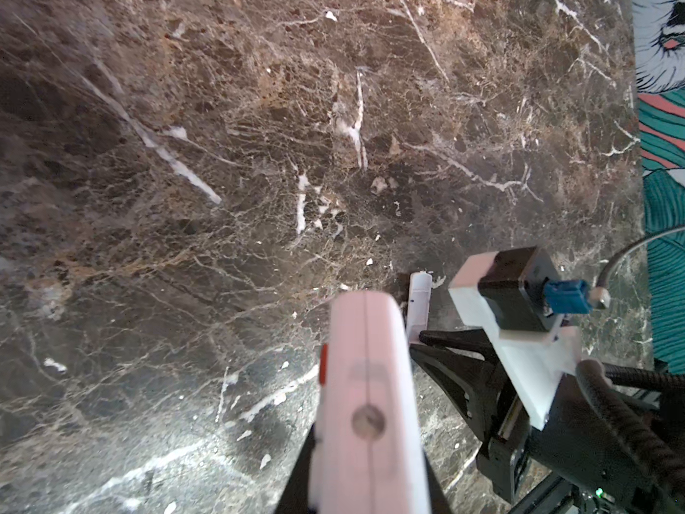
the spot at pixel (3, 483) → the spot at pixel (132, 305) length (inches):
3.4
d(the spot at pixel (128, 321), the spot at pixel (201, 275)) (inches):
1.6
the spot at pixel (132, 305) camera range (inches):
7.2
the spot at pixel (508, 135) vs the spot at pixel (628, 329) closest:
spot at pixel (508, 135)
